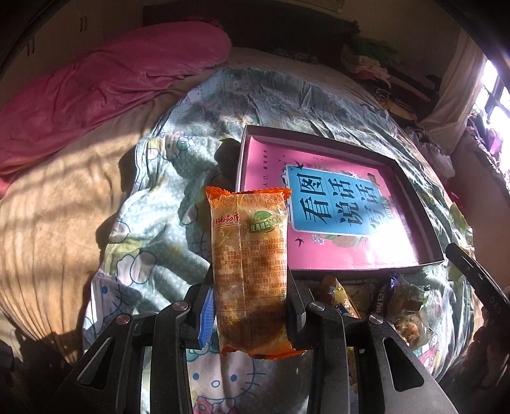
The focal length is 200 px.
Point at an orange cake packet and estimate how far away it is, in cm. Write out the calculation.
Pixel: (248, 222)
Edges: (213, 274), (286, 270)
Apparent size = sqrt((286 - 213)**2 + (274 - 270)**2) = 73 px
True size ~ 3.7 cm
Depth = focal length * true size / apparent size = 200 * 3.7 / 73 = 10.1 cm
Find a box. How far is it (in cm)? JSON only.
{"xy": [358, 219], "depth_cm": 23.6}
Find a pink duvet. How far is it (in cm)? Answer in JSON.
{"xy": [123, 74], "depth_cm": 31.8}
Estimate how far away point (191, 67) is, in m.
0.520
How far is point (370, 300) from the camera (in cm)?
17.6
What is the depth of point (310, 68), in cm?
99.7
